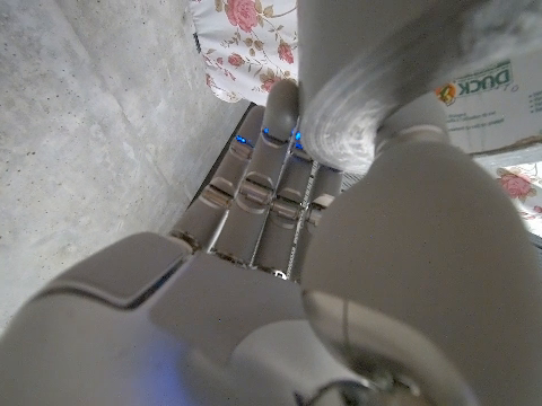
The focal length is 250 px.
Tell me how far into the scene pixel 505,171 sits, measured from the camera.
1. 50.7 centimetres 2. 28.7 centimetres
1.
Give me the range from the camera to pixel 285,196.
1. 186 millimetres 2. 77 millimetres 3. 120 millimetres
3.
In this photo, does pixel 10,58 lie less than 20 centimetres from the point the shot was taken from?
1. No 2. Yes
1.
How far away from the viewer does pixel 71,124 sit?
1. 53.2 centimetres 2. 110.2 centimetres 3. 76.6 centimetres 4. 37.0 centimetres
1.
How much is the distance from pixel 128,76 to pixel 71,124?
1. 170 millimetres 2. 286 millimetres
1.
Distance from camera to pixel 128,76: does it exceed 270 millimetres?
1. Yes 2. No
1.
